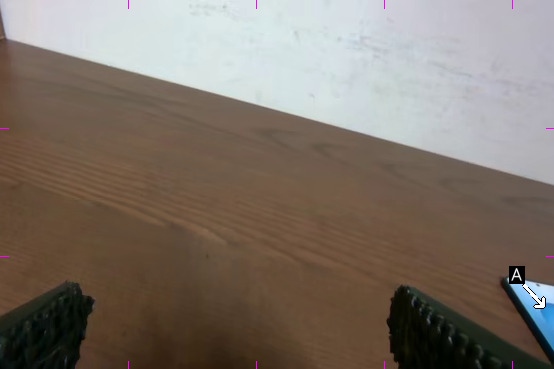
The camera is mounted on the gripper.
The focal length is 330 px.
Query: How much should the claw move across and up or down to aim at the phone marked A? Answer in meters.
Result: right by 0.299 / down by 0.181
